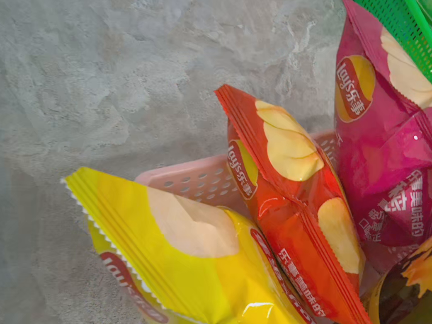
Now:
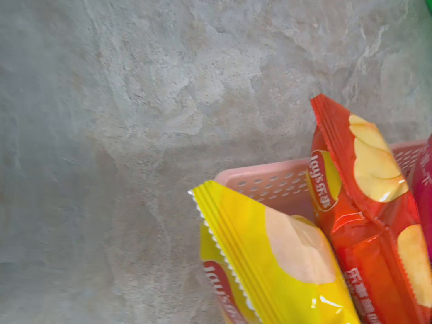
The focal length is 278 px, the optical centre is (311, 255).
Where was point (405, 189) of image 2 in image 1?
[321, 165]
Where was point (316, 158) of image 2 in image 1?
[232, 148]
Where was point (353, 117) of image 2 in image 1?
[259, 102]
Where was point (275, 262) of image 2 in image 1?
[166, 242]
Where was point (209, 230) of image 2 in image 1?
[90, 218]
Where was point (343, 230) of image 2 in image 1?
[268, 214]
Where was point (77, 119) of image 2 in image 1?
out of view
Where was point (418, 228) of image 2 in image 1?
[337, 199]
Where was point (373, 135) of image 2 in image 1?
[281, 118]
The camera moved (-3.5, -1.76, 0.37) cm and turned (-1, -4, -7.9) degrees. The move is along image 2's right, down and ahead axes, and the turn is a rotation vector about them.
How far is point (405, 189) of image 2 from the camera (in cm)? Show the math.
In image 1: (321, 165)
Lens distortion: small, but non-square pixels can throw off triangulation
Depth by eye ≈ 18.8 cm
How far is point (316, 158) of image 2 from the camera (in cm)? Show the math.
In image 1: (232, 148)
Lens distortion: small, but non-square pixels can throw off triangulation
Depth by eye ≈ 19.9 cm
